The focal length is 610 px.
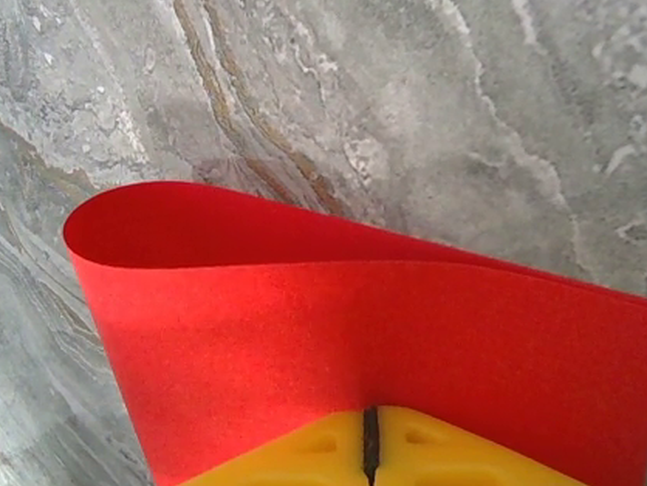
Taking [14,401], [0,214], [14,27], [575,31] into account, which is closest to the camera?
[575,31]

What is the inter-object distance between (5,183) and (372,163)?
114 millimetres

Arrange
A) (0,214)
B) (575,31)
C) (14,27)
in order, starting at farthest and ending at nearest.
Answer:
1. (0,214)
2. (14,27)
3. (575,31)

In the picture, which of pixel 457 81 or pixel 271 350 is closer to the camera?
pixel 457 81

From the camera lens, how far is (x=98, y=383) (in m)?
0.160

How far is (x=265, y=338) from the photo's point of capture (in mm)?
97

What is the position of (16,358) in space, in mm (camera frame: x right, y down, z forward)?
(-93, 35, 192)

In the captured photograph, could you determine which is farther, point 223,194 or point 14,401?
point 14,401

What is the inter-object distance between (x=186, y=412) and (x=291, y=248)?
0.137 ft

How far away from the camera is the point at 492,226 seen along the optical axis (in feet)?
0.235

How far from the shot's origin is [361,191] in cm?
8.3

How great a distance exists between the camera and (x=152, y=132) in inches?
4.28

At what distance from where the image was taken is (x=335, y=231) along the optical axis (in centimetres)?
8.6

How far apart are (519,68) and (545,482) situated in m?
0.046

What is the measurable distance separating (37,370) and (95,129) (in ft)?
0.313

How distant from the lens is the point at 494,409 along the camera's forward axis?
0.265ft

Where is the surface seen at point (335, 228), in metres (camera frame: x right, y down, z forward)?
(0.002, -0.002, 0.086)

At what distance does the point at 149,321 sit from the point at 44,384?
0.327ft

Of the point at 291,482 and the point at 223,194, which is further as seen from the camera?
the point at 223,194

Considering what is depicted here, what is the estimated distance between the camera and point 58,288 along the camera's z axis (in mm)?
156

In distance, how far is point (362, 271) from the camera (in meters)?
0.084

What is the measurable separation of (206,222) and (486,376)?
50 millimetres

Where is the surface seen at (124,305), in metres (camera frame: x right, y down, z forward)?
(-0.033, 0.010, 0.104)
